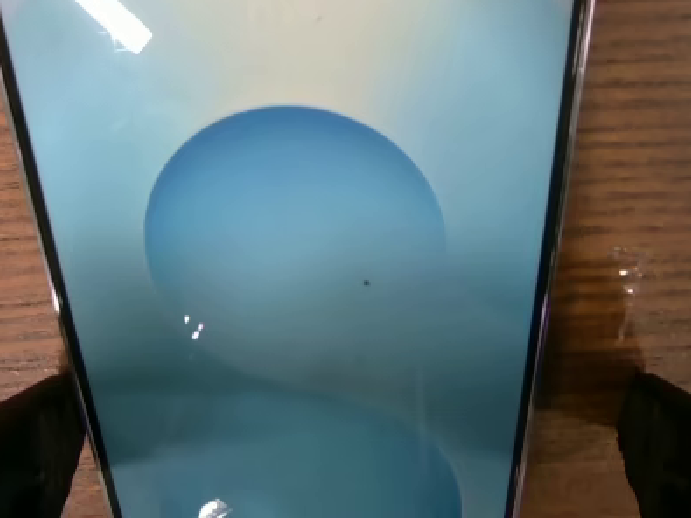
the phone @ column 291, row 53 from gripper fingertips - 5.9 centimeters
